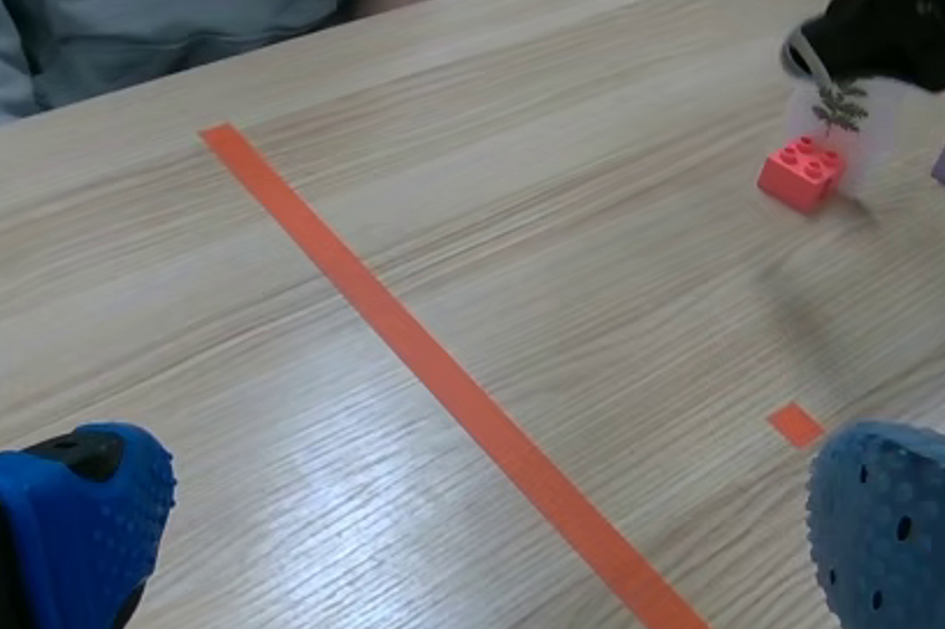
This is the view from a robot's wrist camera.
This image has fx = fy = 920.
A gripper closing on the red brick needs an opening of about 3.9 cm.
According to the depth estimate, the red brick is 48.7 cm from the camera.
